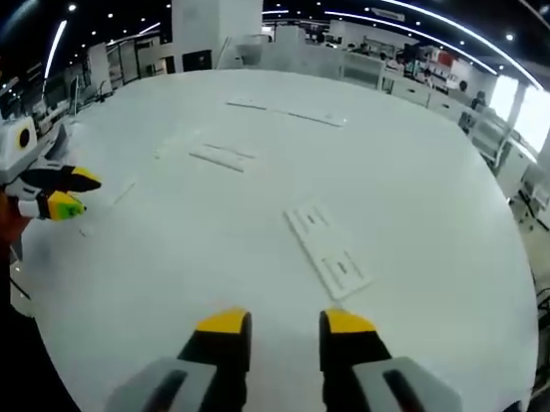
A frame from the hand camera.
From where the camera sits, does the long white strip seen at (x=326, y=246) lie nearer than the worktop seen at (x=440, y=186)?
yes

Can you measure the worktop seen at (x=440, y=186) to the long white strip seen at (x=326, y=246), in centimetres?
25.1

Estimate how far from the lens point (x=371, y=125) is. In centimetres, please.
42.4

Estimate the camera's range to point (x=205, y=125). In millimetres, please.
388

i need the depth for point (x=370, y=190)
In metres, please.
0.251

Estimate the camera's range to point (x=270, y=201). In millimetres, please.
231

